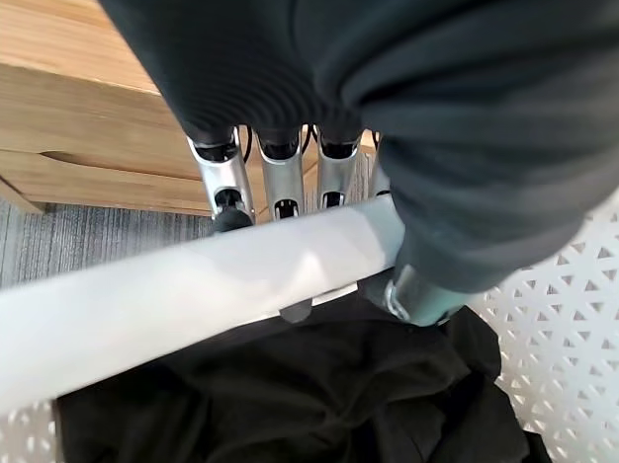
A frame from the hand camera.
Out of the spot at x=44, y=242 and the spot at x=303, y=273, closest to the camera is the spot at x=303, y=273.
Measured in 3D, the distance from the spot at x=382, y=336 to the spot at x=338, y=225 is 11.8 cm.
Looking through the camera, the spot at x=293, y=141 is about 11.2 cm away.
Of the spot at x=97, y=447 and the spot at x=266, y=241, the more distant from the viewpoint is the spot at x=97, y=447.
